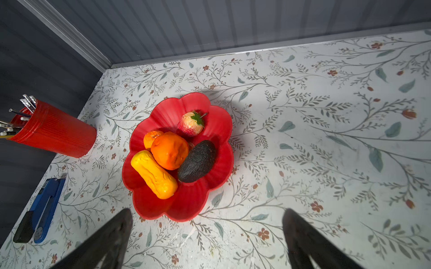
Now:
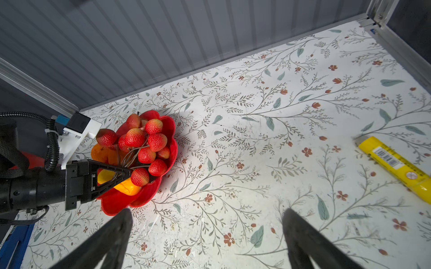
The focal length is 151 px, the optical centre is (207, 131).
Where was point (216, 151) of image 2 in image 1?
[281, 173]
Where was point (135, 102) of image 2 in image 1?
[174, 72]
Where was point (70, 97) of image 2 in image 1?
[103, 49]
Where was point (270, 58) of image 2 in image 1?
[389, 51]
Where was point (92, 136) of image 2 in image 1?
moved
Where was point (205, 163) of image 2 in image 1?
[262, 185]
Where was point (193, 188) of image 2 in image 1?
[242, 212]
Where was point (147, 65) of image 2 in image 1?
[198, 27]
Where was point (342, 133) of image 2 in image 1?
out of view
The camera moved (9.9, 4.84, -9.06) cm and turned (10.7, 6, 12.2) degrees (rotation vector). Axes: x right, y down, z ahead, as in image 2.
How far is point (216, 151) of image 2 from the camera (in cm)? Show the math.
In image 1: (281, 173)
Lens distortion: small
Without the rotation = (281, 173) rotated by (-10.7, -6, -12.2) degrees = (276, 187)
Parallax in x = 276 - 216 = 60 px
Pixels from centre = 276 - 207 = 69 px
Depth = (focal length * move right - pixels from centre * move ahead) / parallax = (151 * 9.9 - 69 * (-9.06)) / 60 = (1494.9 - (-625.14)) / 60 = 2120.04 / 60 = 35.3 cm
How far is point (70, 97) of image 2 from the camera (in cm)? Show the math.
In image 1: (103, 49)
Lens distortion: small, but non-square pixels can throw off triangulation
Estimated depth: about 71.0 cm
